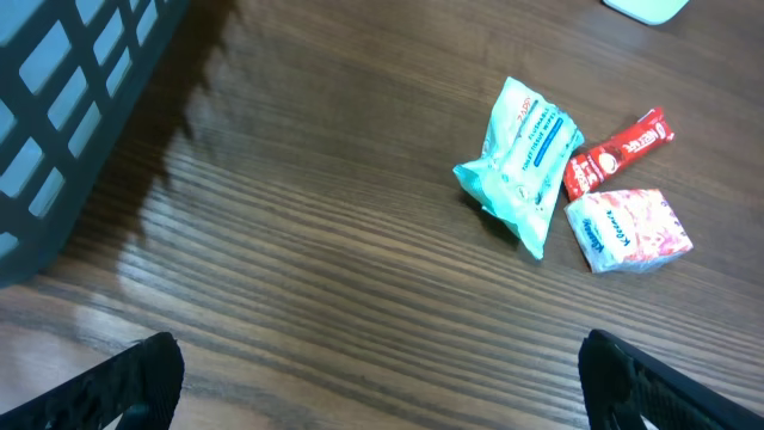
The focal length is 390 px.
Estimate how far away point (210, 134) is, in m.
0.250
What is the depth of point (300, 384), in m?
0.206
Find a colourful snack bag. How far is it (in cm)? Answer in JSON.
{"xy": [633, 238], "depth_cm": 26.6}
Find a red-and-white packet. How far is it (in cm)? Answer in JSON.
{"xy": [592, 166], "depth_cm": 30.9}
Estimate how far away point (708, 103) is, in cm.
41.2
